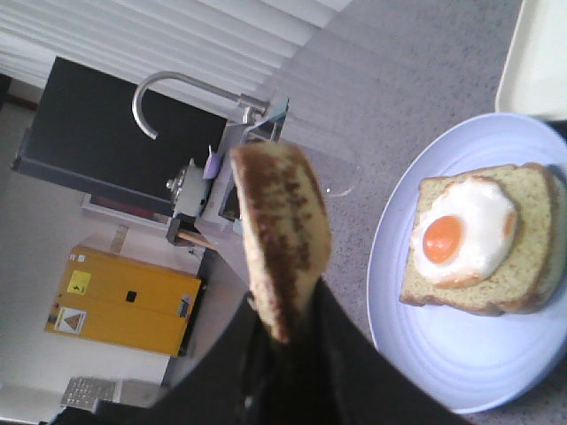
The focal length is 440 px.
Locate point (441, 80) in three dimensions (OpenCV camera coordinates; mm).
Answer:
(170, -129, 465)

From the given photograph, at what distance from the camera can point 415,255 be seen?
35.7cm

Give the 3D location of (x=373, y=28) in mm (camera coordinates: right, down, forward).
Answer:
(147, -275, 696)

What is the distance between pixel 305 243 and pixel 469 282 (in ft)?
0.783

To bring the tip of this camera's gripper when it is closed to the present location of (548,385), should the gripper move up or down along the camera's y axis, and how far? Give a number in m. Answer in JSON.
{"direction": "down", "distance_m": 0.075}

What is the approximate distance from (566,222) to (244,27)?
1.052 meters

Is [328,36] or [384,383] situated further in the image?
[328,36]

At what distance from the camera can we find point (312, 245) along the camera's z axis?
95 mm

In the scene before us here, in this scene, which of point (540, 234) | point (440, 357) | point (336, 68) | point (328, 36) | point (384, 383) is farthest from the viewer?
point (328, 36)

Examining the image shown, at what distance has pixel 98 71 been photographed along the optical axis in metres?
1.979

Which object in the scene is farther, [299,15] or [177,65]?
[177,65]

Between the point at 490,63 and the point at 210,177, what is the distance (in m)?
1.548

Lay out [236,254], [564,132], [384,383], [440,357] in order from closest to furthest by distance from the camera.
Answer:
1. [384,383]
2. [564,132]
3. [440,357]
4. [236,254]

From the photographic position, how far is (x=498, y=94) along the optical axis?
13.83 inches

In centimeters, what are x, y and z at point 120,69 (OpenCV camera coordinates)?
(-67.4, -56.0, 185.2)

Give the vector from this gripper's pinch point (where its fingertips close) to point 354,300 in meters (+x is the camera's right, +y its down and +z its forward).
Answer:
(0.079, 0.077, 0.367)

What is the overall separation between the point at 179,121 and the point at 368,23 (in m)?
1.464

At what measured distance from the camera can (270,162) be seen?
0.097 m

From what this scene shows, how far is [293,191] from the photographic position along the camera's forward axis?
0.314ft

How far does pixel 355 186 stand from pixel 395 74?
15.4 cm

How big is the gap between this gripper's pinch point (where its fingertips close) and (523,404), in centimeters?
22.7

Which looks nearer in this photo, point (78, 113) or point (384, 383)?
point (384, 383)

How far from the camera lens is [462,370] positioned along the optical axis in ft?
1.033

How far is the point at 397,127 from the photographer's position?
52.1cm

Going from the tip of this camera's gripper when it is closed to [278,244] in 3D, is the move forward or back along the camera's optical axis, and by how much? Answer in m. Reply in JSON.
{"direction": "back", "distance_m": 0.026}

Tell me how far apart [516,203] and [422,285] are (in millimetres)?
98

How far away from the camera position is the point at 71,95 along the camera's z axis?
1951mm
